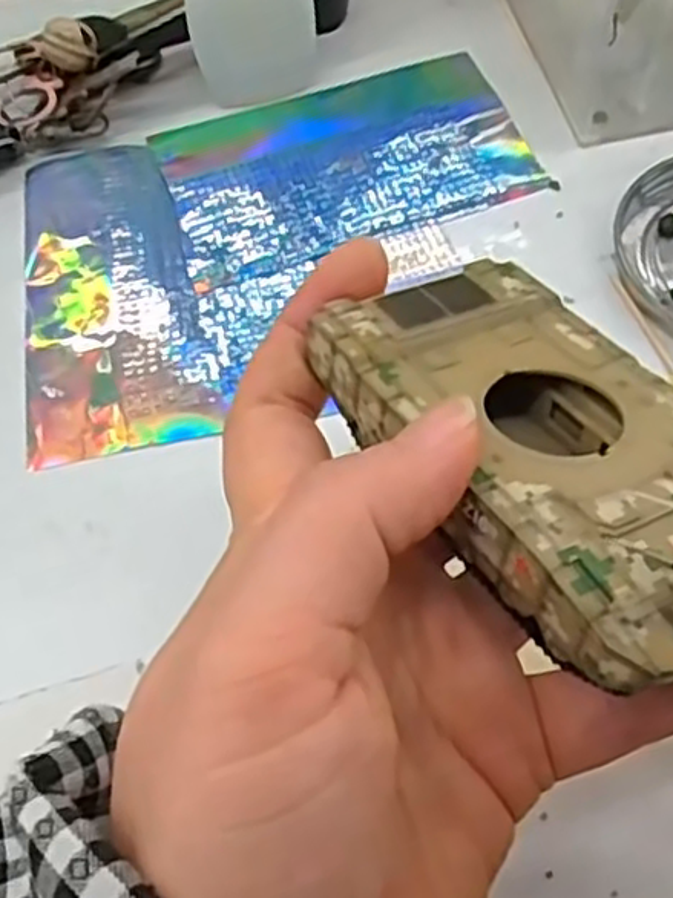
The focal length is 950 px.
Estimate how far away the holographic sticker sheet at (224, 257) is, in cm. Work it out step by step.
Edge pixels: (26, 326), (557, 184)
True size ≈ 18.3 cm
Size in the image = √((557 - 26)² + (326 - 184)²) = 550 px
Distance from the camera = focal length × true size / size in the image = 950 × 18.3 / 550 = 31.6 cm
